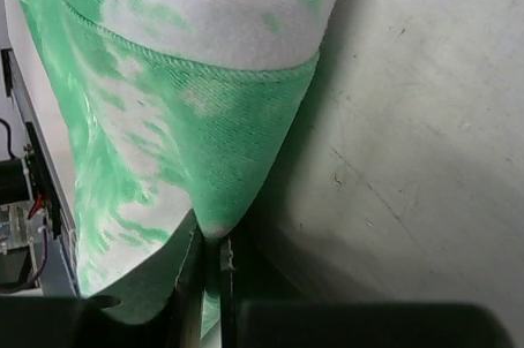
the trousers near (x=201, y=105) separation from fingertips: 65mm
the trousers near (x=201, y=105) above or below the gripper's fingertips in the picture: above
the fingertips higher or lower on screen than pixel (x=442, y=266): higher
